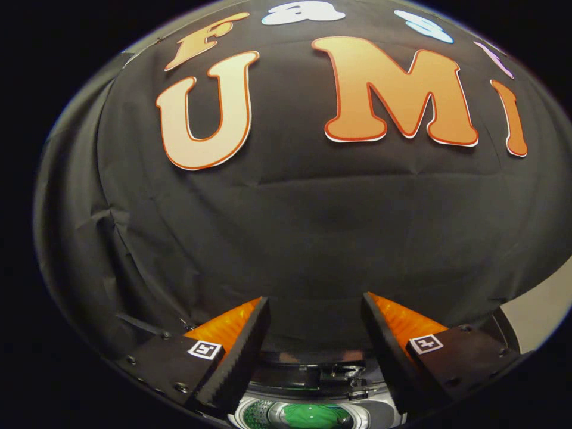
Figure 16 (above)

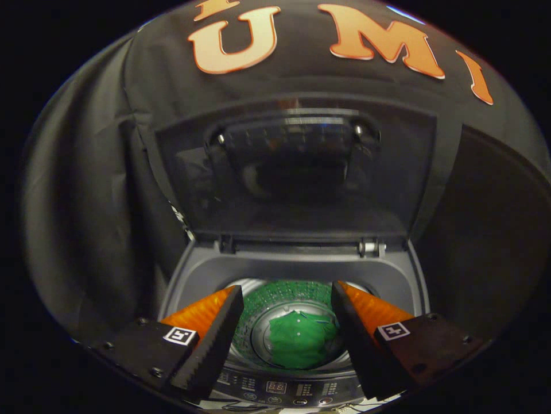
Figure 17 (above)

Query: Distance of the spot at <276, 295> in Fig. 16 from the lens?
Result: I'd say 540 mm.
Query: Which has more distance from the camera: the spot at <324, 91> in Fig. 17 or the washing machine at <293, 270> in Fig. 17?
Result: The more distant is the spot at <324, 91> in Fig. 17.
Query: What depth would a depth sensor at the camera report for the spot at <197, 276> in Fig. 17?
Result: That's 314 mm.
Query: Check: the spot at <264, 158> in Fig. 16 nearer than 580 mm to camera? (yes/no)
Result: yes
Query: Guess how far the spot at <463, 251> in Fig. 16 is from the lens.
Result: 345 mm or so.
